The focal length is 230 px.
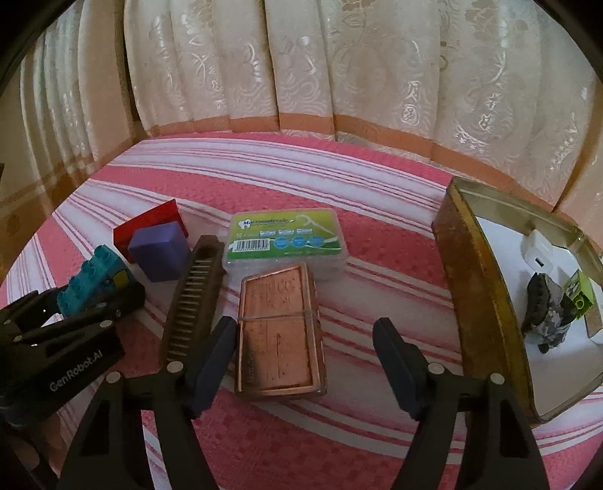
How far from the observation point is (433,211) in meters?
0.213

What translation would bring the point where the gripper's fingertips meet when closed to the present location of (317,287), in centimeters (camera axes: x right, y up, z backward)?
(0.8, 1.8, -2.3)

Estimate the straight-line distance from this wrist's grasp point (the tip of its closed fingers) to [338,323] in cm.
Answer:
2.1

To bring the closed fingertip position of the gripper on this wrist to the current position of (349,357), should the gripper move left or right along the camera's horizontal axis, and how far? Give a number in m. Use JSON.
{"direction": "right", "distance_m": 0.025}

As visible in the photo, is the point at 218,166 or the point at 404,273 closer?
the point at 404,273

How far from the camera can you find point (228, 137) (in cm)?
34.8

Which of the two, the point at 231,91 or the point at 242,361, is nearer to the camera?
the point at 242,361

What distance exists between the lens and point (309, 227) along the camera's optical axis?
0.499 ft

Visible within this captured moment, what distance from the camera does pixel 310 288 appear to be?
0.126 metres

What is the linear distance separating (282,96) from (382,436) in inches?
15.72

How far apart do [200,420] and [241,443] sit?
0.084ft

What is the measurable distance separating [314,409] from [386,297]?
8.5cm

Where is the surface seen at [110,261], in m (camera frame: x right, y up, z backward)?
(-0.127, -0.001, -0.113)

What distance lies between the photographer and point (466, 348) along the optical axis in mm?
113

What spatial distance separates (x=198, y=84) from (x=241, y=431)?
1.606 feet

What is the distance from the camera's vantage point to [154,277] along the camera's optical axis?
0.148m

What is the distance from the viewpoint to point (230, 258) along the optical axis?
5.29 inches

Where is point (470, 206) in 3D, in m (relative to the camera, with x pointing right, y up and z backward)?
(0.166, 0.053, -0.182)

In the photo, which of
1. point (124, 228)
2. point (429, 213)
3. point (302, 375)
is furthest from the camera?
point (429, 213)

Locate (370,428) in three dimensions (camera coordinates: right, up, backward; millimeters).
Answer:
(34, -87, -93)

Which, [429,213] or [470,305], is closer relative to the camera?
[470,305]

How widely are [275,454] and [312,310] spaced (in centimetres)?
8.0

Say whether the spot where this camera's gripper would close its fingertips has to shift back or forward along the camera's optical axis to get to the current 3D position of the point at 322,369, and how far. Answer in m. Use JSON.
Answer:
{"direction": "back", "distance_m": 0.030}

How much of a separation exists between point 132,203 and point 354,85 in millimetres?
345

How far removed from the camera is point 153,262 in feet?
0.450

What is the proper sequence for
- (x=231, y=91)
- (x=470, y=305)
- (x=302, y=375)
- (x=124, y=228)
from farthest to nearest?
1. (x=231, y=91)
2. (x=124, y=228)
3. (x=470, y=305)
4. (x=302, y=375)

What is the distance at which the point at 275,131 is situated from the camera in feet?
1.131
